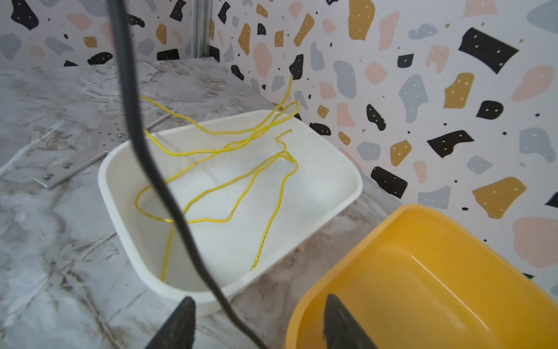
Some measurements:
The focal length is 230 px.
Find the distance between the surface at [51, 190] and the camera.
A) 21.4 centimeters
B) 46.4 centimeters
=> A)
Are the camera and the white bin @ [334, 186] separated by more than 12 centimeters?
A) No
B) Yes
=> B)
Now find how far the white bin @ [334, 186] is from the surface at [488, 318].
A) 19.3 centimeters
B) 40.5 centimeters
C) 85.1 centimeters
D) 9.2 centimeters
=> A)
Between the surface at [455, 9] and the surface at [444, 275], how far is it?
A) 14.2 centimeters
B) 28.5 centimeters
=> B)
